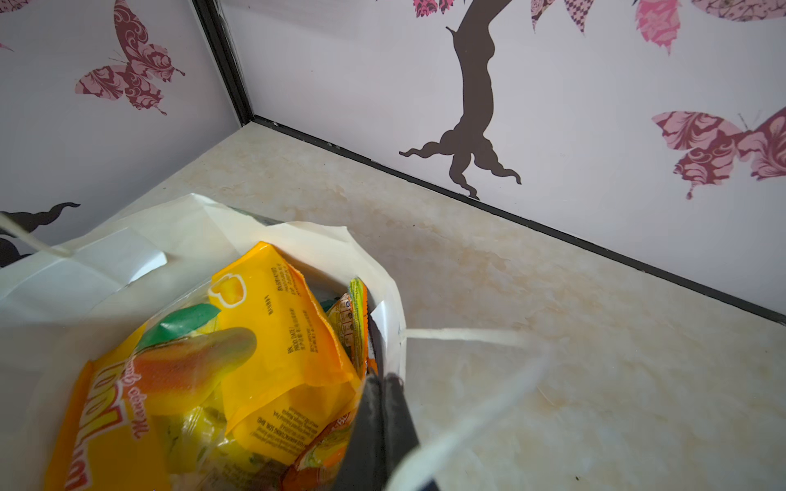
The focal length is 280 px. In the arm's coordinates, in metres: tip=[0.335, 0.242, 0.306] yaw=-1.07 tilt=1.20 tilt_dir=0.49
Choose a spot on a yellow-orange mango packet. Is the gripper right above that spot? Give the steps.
Yellow-orange mango packet: pixel (263, 340)
Going straight down, the gripper lands at: (377, 464)
Error right in the image ≈ -0.074 m
Error up in the image ≈ 0.046 m
Image right, in the arm's axes = (cos(yaw), sin(yaw)) = (cos(-1.07), sin(-1.07)) = (0.480, -0.877)
Image up, in the arm's axes = (-sin(yaw), cos(yaw)) = (0.877, 0.480)
Move = error right · image right + error up · image up = -0.074 · (0.480, -0.877) + 0.046 · (0.877, 0.480) = (0.005, 0.087) m
New position = tip + move = (0.335, 0.242) + (0.005, 0.087) = (0.340, 0.329) m
Length of the move = √(0.005² + 0.087²) = 0.087 m
Lined up (within 0.02 m)? 0.087 ≥ 0.02, so no
